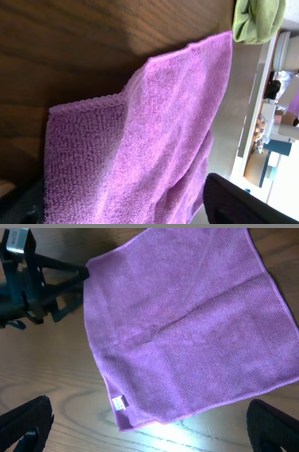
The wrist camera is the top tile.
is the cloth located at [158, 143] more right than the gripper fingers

yes

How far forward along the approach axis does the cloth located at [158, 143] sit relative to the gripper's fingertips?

The cloth located at [158, 143] is 73 mm ahead.

